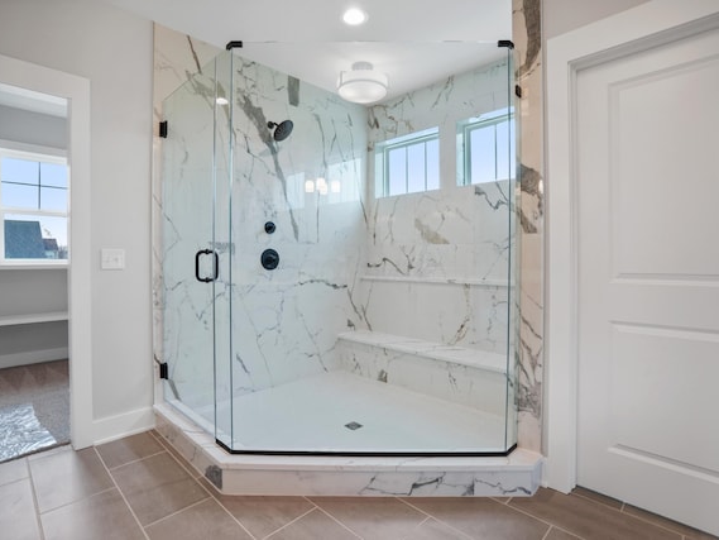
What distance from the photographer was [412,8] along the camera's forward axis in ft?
7.27

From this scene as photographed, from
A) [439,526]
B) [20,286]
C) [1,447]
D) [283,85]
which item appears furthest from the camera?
[20,286]

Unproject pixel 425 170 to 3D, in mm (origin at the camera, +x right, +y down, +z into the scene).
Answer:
(555, -845, 3249)

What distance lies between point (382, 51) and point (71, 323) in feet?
8.43

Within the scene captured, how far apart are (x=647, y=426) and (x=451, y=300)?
1.52 m

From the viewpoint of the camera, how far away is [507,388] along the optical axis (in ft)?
6.43

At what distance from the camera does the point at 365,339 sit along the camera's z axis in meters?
3.13

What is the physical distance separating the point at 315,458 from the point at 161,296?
57.6 inches

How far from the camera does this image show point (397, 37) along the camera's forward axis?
255 centimetres

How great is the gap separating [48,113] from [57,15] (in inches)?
92.4

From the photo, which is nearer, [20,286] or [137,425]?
[137,425]

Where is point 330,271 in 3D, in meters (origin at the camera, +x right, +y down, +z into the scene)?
(-0.25, 0.01, 3.29)

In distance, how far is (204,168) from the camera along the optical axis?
2.33 meters

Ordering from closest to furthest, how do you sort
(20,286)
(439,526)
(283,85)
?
1. (439,526)
2. (283,85)
3. (20,286)

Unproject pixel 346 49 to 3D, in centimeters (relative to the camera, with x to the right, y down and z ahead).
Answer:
(-9, -153, 267)

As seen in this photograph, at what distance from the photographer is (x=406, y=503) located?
164 cm

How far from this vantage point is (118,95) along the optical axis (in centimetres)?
225

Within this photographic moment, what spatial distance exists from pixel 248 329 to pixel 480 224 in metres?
1.89

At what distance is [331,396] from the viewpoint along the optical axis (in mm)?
2707

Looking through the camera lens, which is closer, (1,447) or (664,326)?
(664,326)

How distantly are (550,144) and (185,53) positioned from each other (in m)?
2.32

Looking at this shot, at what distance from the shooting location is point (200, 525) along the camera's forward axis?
4.94 ft

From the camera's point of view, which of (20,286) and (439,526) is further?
(20,286)
